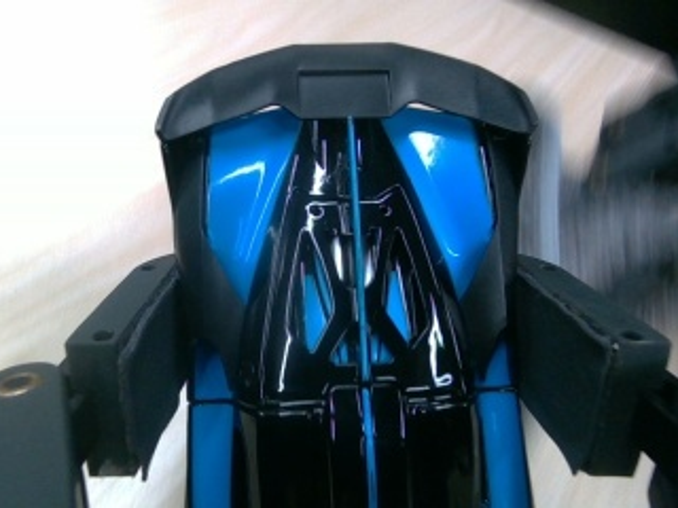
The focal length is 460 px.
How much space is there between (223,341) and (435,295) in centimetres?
3.6

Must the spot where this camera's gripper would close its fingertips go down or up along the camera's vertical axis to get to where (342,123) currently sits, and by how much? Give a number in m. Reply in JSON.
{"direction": "up", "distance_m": 0.030}

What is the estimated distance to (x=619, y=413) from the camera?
0.217 feet

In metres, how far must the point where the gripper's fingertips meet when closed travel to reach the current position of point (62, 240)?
0.115

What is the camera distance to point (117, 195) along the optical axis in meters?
0.182

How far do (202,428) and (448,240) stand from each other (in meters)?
0.051

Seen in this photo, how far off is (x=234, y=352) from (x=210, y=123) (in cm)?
3.9

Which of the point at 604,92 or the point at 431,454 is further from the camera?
the point at 604,92

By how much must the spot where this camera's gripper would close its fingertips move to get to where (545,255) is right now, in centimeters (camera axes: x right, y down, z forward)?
(7.1, -0.7, 5.0)

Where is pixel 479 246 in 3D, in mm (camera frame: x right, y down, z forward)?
(24, -1, 80)

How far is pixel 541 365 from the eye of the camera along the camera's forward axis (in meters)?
0.079

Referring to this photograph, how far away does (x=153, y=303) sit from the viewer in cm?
7.3

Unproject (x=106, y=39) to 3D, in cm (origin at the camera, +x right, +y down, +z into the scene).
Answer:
(-13.2, -12.2, 24.9)

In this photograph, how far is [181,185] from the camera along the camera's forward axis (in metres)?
0.080

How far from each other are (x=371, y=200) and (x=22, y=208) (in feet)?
0.516

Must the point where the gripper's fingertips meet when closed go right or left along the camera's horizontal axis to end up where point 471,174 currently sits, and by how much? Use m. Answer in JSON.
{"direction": "right", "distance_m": 0.024}

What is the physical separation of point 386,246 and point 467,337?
20 millimetres

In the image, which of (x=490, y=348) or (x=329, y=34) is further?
(x=329, y=34)

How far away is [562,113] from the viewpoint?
0.300m

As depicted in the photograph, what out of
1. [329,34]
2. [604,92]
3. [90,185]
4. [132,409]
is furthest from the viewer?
[604,92]

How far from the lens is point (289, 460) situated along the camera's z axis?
7.0 cm

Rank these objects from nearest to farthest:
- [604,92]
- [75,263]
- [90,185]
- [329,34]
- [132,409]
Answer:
[132,409]
[75,263]
[90,185]
[329,34]
[604,92]

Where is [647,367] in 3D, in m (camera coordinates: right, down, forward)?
(0.040, 0.015, 0.064)

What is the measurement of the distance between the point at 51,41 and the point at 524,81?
290 mm

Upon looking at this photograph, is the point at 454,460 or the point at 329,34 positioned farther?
the point at 329,34

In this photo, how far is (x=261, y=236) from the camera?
0.077 metres

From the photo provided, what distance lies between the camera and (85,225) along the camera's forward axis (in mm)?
170
